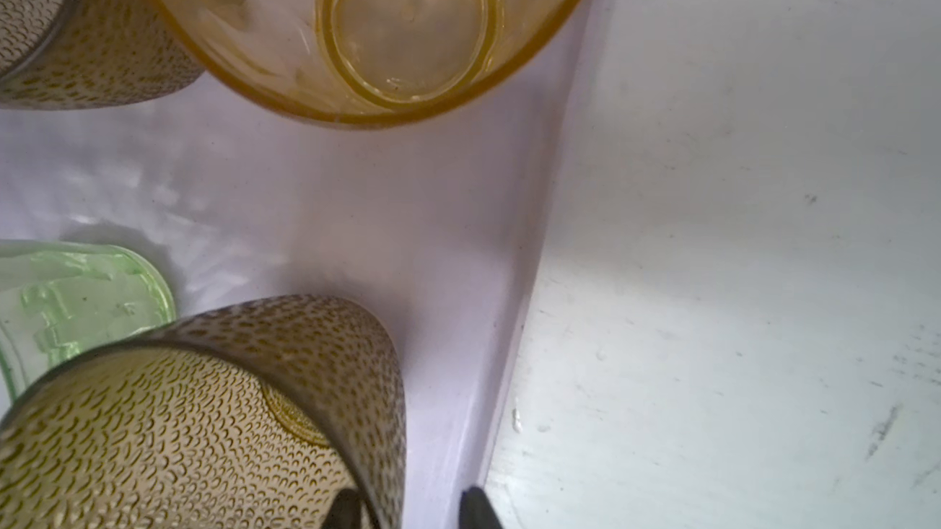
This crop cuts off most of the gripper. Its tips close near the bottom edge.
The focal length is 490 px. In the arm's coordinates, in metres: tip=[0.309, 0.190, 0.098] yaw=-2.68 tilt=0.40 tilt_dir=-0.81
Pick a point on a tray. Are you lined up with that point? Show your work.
Tray: at (261, 203)
Spot straight below the gripper: (405, 511)
Error right in the image ≈ -0.062 m
Error up in the image ≈ 0.053 m
Image right, in the arm's axes = (cos(yaw), sin(yaw)) = (cos(-2.68), sin(-2.68)) = (-0.895, -0.445)
Image up, in the arm's axes = (-sin(yaw), cos(yaw)) = (0.445, -0.895)
Move = error right × image right + error up × image up = -0.062 × (-0.895, -0.445) + 0.053 × (0.445, -0.895) = (0.079, -0.020) m
New position = tip + move = (0.309, 0.190) + (0.079, -0.020) = (0.388, 0.170) m
Length of the move = √(0.079² + (-0.020)²) = 0.081 m
Lined up (within 0.02 m)? 0.081 ≥ 0.02, so no
